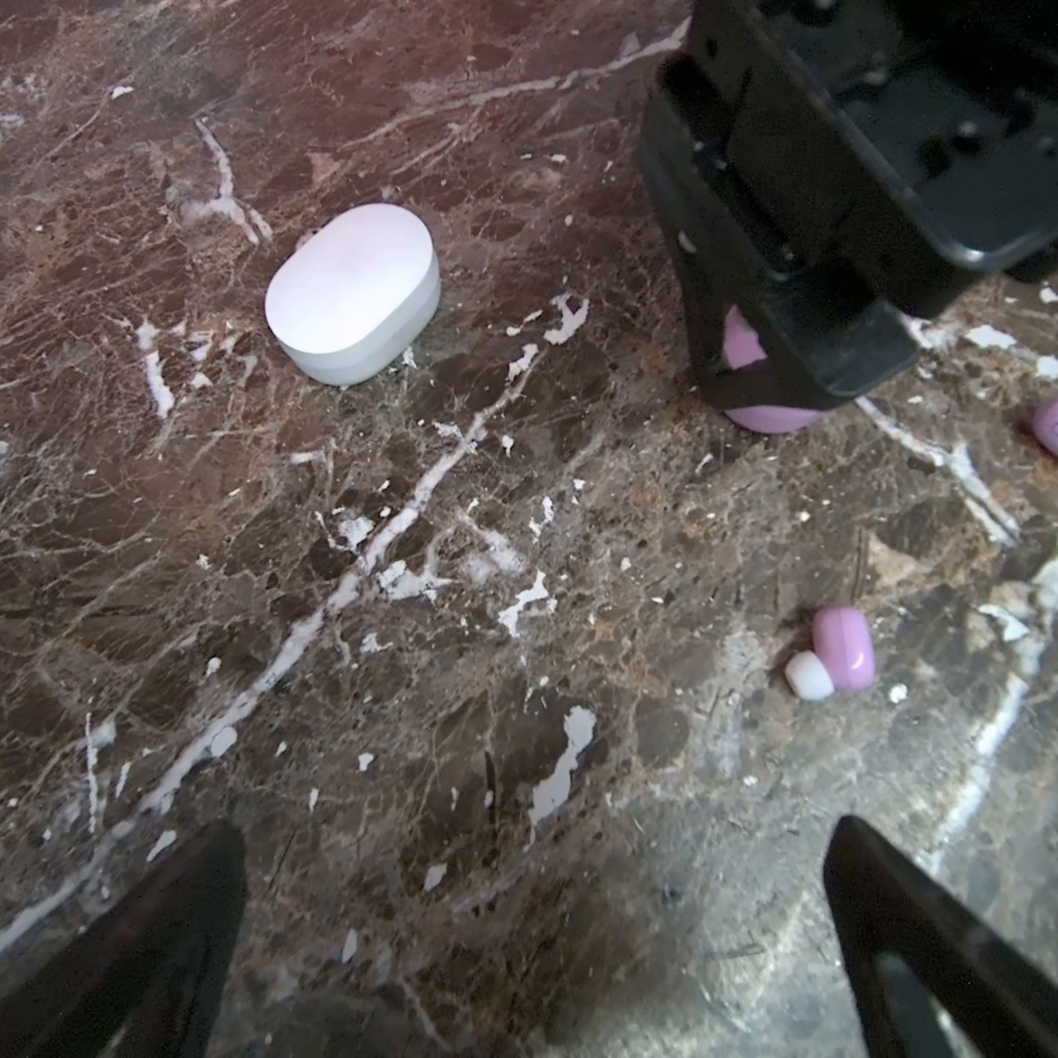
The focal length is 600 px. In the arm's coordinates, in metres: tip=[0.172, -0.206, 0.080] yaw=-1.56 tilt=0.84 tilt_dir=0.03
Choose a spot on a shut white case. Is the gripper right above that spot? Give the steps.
Shut white case: at (353, 289)
Going straight down, the gripper lands at: (529, 813)
Offset right in the picture ≈ -0.053 m
Offset up in the picture ≈ 0.142 m
Picture right, in the arm's axes = (cos(yaw), sin(yaw)) = (cos(-1.56), sin(-1.56)) = (0.011, -1.000)
Picture up, in the arm's axes = (-sin(yaw), cos(yaw)) = (1.000, 0.011)
Move = offset right × picture right + offset up × picture up = -0.053 × (0.011, -1.000) + 0.142 × (1.000, 0.011) = (0.141, 0.055) m
Goal = tip + move = (0.172, -0.206) + (0.141, 0.055) = (0.313, -0.151) m
Distance to move = √(0.141² + 0.055²) = 0.151 m
Lined up (within 0.02 m)? 0.151 ≥ 0.02, so no
